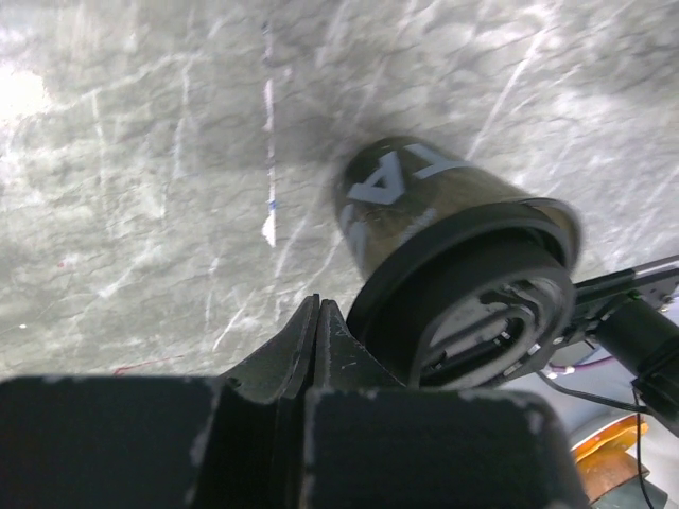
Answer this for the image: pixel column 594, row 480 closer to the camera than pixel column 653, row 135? no
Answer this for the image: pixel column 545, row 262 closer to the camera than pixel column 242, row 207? yes
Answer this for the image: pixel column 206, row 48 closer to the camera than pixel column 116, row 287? yes
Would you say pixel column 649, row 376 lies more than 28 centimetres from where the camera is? yes
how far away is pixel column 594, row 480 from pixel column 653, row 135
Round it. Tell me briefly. Between pixel column 653, row 135 and pixel column 594, row 480, the distance is 61 centimetres.
